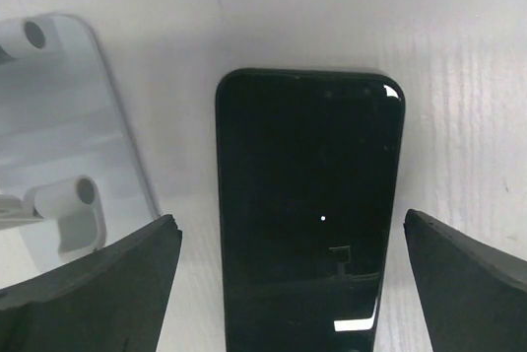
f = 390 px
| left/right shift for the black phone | Right by 0.007 metres. |
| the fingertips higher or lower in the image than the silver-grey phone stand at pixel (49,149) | Lower. |
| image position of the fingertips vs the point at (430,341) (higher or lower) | Higher. |
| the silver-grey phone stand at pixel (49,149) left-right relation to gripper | Left. |
